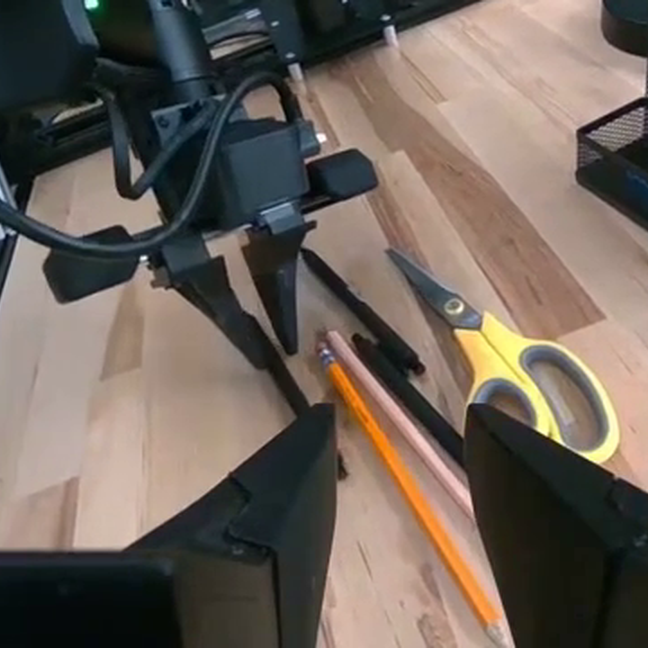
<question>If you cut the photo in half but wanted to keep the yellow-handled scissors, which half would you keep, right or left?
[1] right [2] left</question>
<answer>1</answer>
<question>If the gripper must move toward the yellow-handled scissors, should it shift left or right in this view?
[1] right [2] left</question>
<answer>1</answer>
